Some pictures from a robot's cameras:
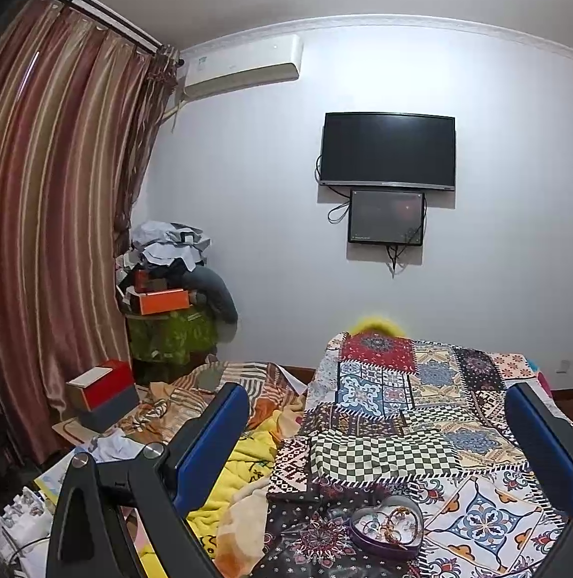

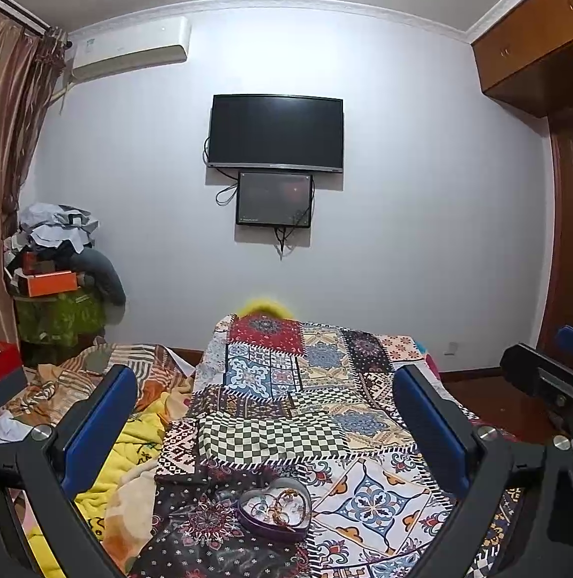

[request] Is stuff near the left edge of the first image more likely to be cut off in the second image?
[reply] yes
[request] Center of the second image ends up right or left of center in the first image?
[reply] right
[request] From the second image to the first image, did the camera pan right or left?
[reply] left
